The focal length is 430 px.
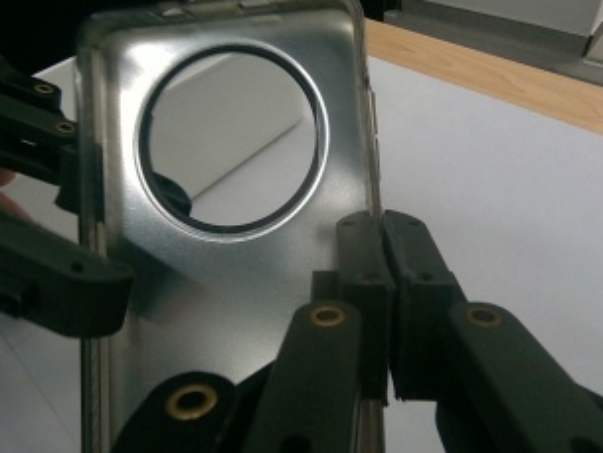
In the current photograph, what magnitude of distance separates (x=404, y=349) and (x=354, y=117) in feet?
0.194

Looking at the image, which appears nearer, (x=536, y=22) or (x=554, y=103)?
(x=554, y=103)

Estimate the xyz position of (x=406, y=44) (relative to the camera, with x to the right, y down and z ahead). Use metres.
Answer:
(0.122, -0.210, 0.487)

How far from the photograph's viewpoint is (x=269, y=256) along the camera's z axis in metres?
0.105

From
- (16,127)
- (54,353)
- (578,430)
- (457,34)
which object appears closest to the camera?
(578,430)

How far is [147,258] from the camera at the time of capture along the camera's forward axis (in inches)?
4.23

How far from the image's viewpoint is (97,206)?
0.362ft

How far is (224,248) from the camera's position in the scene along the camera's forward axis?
0.106 m

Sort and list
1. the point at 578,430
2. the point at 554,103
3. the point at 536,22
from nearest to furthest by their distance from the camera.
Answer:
the point at 578,430 < the point at 554,103 < the point at 536,22

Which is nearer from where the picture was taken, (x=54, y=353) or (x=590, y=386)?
(x=590, y=386)

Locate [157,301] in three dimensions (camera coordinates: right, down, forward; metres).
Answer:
(-0.034, 0.018, 0.105)

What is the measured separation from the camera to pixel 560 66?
55.46 inches

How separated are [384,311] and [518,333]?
2.2 centimetres

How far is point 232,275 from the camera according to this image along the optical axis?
105 mm

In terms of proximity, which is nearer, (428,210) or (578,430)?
(578,430)

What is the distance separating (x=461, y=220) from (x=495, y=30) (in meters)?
1.636

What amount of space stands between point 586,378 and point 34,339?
0.325 metres

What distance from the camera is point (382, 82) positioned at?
0.409 meters

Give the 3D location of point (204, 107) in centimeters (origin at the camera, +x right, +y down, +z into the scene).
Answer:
(-6.5, -8.0, 29.7)

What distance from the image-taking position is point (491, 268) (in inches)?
10.34

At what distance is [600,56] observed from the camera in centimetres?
139.9

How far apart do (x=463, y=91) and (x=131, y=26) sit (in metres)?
0.334

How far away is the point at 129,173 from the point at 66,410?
0.203 m
